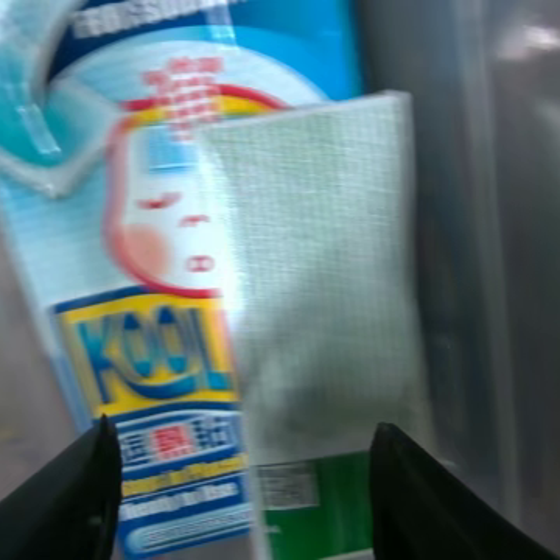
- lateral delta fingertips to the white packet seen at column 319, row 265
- right 18 mm
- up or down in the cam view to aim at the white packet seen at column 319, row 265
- up
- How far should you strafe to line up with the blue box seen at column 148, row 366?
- left 28 mm
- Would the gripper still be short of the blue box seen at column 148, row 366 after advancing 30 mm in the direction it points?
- yes
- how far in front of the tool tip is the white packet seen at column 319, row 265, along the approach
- 37 mm
